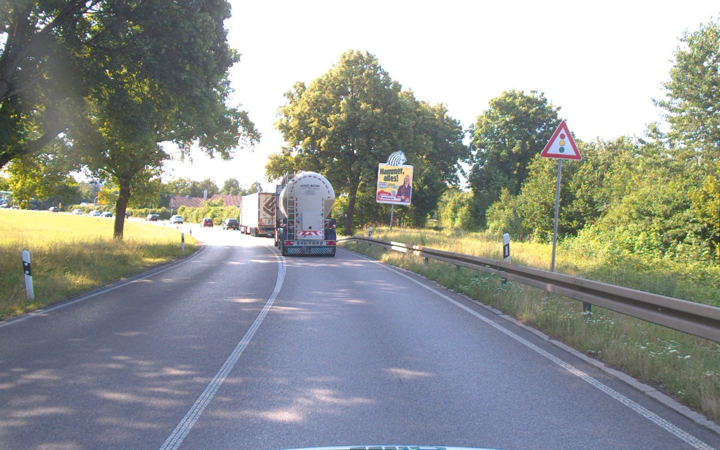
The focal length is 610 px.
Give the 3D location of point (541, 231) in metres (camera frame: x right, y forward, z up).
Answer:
(10.46, 36.01, -0.58)

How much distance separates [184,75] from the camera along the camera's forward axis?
14937 mm

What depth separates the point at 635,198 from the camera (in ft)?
73.7

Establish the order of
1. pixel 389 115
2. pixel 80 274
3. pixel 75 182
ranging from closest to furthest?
pixel 80 274, pixel 75 182, pixel 389 115

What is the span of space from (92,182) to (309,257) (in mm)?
13571

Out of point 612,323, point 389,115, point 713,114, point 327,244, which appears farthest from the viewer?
point 389,115

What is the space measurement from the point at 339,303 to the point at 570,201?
25.7 m

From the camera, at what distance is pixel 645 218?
70.7ft

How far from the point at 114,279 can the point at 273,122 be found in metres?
37.0

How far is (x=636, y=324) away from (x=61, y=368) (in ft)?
21.7

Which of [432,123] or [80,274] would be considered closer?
[80,274]

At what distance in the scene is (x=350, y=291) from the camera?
45.0 ft

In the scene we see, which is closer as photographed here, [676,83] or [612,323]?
[612,323]

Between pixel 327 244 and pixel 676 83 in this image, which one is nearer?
pixel 676 83

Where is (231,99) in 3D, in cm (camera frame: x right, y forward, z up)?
(-858, 3852, 740)

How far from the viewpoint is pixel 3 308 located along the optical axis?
11.3m

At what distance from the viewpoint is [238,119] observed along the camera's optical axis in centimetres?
3994

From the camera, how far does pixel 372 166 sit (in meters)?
44.8

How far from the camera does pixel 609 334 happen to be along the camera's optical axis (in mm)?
7139

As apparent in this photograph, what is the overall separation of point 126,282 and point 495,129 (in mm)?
58005

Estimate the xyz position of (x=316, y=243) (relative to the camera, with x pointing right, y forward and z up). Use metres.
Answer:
(-2.26, 27.60, -0.96)

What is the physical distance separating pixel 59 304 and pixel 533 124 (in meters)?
61.8

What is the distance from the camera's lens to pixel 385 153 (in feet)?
148
